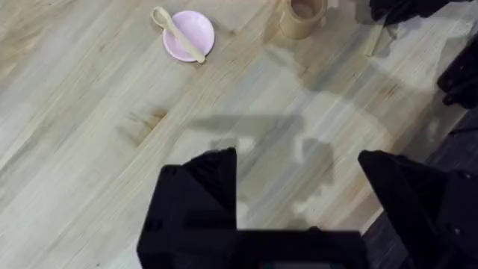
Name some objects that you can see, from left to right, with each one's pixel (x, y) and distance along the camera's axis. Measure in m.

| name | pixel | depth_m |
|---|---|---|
| wooden spoon | [160, 16] | 0.424 |
| pink plate | [193, 25] | 0.426 |
| wooden cup | [299, 19] | 0.375 |

